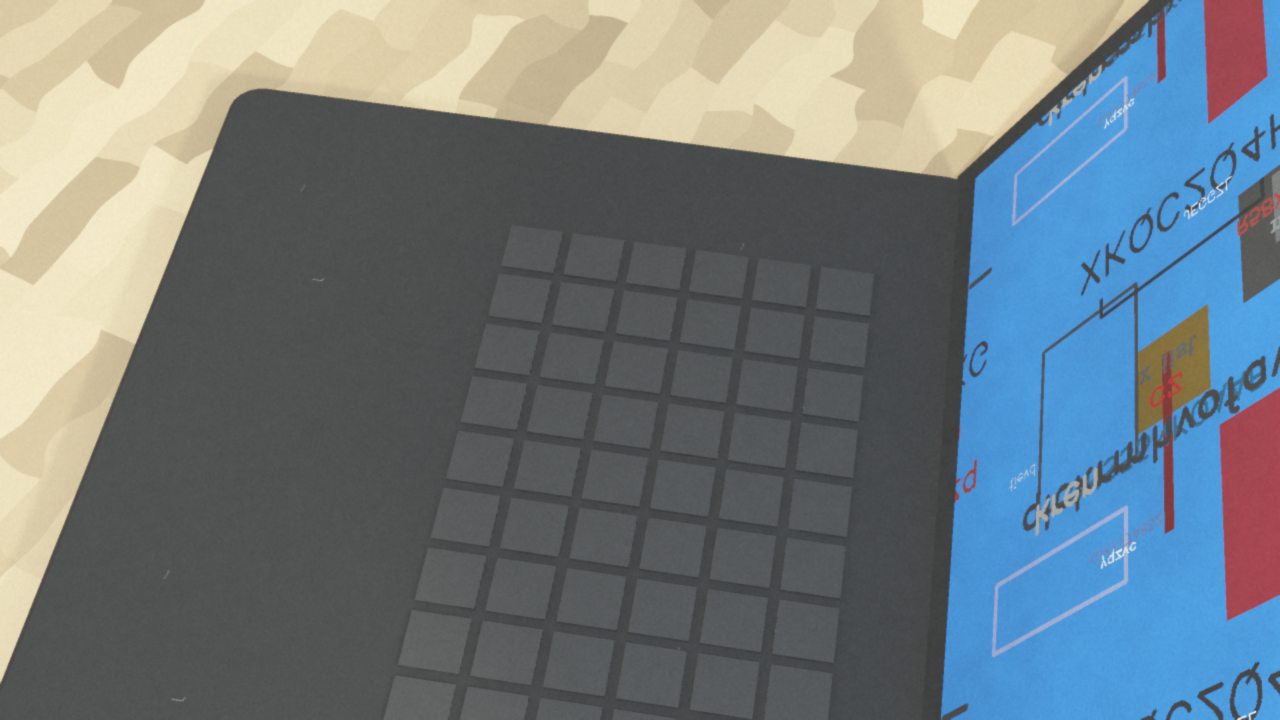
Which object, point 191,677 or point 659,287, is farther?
point 659,287

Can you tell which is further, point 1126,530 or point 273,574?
point 273,574

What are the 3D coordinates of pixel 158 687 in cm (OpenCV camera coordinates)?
(-12.3, 8.4, 45.7)

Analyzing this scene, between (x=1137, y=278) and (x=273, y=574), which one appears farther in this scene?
(x=273, y=574)

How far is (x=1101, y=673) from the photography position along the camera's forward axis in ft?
1.290

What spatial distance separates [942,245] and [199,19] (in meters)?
0.266

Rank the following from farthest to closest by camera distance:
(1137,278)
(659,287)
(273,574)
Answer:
(659,287), (273,574), (1137,278)

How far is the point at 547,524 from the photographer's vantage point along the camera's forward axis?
486 millimetres

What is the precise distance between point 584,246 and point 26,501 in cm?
17.7

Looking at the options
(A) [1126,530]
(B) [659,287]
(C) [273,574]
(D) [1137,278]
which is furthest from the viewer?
(B) [659,287]

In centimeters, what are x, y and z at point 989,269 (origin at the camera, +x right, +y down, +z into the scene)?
(10.1, -2.6, 51.8)

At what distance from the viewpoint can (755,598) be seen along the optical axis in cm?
47.4

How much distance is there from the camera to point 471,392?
0.510 meters

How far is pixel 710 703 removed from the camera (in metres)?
0.456

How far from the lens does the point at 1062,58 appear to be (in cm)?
61.0

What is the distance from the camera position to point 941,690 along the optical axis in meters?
0.452

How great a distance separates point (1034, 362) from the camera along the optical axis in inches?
18.64

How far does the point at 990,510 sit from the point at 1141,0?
0.812ft

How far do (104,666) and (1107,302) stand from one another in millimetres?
272

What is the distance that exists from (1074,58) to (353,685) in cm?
32.7

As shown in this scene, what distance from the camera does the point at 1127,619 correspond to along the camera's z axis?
392mm

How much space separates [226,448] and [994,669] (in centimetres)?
21.8

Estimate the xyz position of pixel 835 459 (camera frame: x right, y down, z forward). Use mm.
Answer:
(55, 28, 499)
